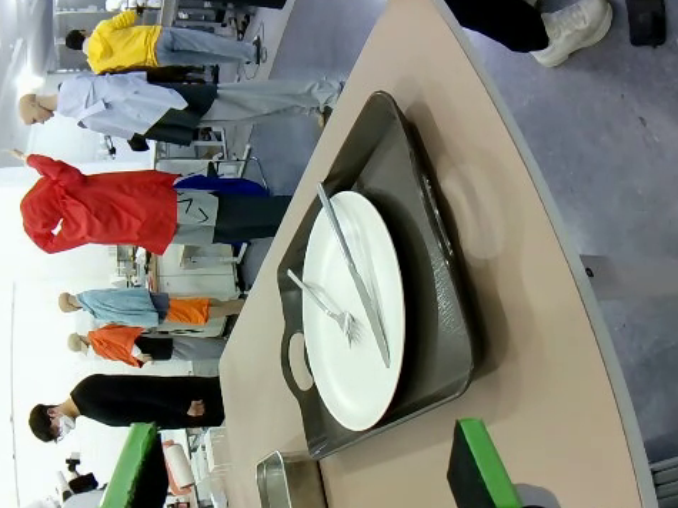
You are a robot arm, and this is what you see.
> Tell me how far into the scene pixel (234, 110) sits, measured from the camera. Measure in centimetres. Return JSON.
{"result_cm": 237.3}
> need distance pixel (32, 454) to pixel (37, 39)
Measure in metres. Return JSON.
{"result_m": 4.246}
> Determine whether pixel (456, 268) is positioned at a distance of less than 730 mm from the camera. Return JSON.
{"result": true}
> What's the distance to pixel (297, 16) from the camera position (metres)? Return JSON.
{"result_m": 3.326}
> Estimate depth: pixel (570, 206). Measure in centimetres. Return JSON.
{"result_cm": 133.6}
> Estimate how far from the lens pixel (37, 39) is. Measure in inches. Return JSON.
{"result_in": 183.2}
